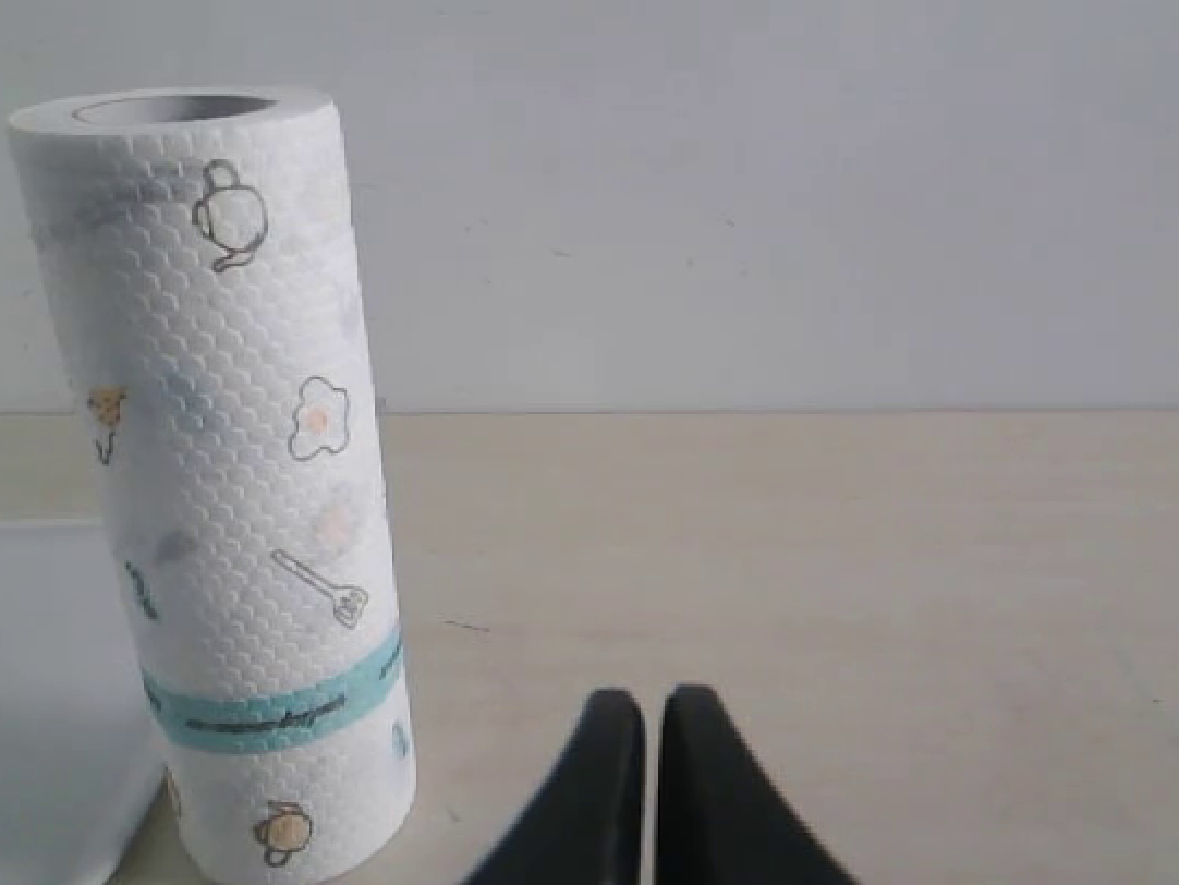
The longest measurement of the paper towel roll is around 25.4 centimeters.
